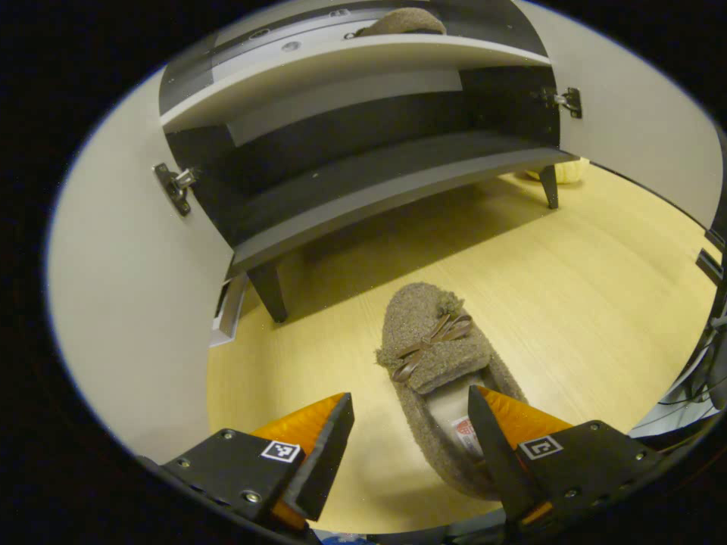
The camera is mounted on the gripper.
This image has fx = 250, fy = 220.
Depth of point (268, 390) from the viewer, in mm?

Maybe 213 millimeters.

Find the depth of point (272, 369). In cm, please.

Around 23.3 centimeters.

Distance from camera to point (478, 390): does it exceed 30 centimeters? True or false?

False.

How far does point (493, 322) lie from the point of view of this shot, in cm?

The depth is 18.8 centimeters.

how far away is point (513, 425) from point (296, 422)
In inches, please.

The distance is about 4.0 inches.

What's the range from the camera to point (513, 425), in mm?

70 millimeters.

